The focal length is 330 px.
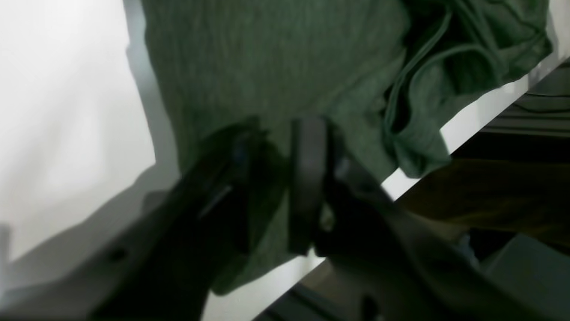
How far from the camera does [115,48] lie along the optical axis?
0.113 metres

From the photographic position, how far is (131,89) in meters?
0.119

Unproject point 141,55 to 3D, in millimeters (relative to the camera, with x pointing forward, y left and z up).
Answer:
(118, 53, 39)

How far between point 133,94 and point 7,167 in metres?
0.046

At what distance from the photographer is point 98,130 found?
0.117m

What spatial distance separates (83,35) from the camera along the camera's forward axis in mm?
107

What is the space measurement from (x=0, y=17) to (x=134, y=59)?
3.8 cm

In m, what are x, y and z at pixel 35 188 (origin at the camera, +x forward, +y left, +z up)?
(0.110, 0.085, -0.009)

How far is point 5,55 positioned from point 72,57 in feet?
0.058

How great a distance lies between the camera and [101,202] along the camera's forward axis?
12.2cm

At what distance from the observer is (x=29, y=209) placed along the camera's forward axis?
0.110 m

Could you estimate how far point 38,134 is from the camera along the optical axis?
0.107 meters

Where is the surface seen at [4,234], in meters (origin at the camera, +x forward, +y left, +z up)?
(0.108, 0.093, -0.025)

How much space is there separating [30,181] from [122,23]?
0.062 metres

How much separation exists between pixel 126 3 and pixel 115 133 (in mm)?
46

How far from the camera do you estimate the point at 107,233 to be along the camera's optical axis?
0.409 ft

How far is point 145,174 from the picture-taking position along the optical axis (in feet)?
0.422

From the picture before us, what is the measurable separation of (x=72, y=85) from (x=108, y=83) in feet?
0.036
